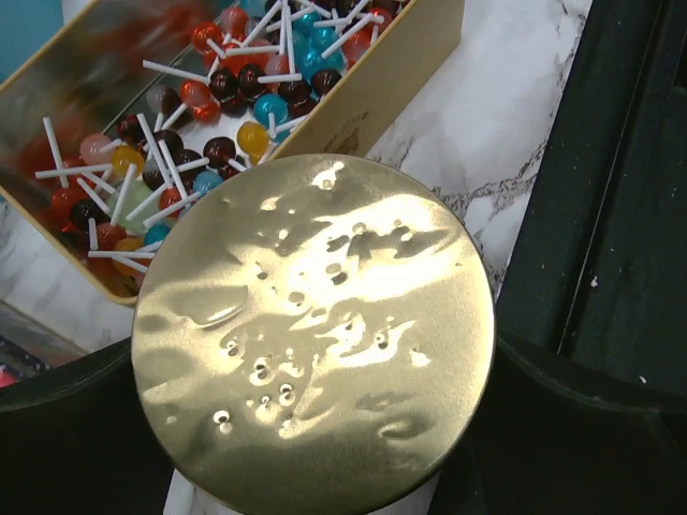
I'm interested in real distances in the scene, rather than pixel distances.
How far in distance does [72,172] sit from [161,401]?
14.3 cm

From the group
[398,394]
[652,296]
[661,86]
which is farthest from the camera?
[661,86]

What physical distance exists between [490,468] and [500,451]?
0.037 feet

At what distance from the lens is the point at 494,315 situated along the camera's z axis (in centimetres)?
8.5

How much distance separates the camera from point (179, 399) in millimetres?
83

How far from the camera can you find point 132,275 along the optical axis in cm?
16.2

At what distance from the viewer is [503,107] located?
7.30 inches

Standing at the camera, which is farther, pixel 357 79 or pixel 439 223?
pixel 357 79

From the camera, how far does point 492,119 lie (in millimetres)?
184

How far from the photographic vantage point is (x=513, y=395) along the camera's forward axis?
9.3cm

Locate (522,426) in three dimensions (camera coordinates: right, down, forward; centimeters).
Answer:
(3.7, 3.5, 8.9)

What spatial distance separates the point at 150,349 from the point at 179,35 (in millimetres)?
177

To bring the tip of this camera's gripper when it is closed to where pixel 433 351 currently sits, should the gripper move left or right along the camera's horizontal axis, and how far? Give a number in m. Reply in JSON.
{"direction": "right", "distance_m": 0.023}

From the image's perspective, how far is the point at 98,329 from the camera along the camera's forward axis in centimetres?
17.9

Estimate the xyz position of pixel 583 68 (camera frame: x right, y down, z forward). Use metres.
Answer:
(0.108, -0.089, 0.189)

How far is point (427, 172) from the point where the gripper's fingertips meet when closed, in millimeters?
78

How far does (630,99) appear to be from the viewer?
183mm

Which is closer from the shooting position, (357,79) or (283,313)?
(283,313)

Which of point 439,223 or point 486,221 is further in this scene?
point 486,221

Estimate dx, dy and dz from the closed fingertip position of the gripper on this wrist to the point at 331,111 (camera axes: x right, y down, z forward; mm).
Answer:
(1, -74, 5)

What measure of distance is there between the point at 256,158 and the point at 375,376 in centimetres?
13.0

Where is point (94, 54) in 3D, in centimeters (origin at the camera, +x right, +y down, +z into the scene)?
(-10.9, -9.1, 18.1)

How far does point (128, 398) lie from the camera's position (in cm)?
9.4

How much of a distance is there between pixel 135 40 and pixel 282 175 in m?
0.146

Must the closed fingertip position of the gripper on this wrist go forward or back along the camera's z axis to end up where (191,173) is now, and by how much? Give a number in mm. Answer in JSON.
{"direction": "forward", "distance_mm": 32}

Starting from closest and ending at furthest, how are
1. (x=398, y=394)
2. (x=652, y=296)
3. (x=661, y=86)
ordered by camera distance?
1. (x=398, y=394)
2. (x=652, y=296)
3. (x=661, y=86)

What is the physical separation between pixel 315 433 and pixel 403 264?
38 mm
